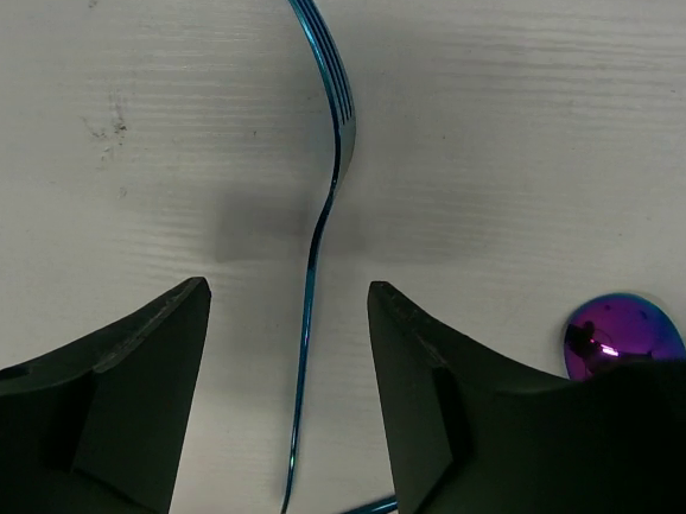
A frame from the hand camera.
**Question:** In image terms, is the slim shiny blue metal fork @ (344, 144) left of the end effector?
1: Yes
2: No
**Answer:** 2

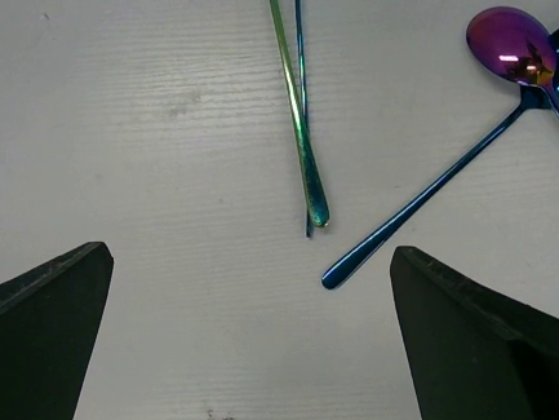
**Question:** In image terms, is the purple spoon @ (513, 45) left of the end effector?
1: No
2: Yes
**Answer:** 1

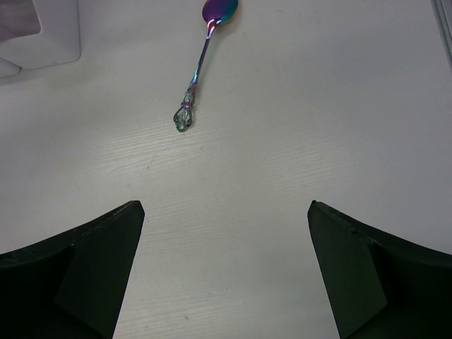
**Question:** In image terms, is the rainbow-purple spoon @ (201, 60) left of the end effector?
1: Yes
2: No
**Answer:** 1

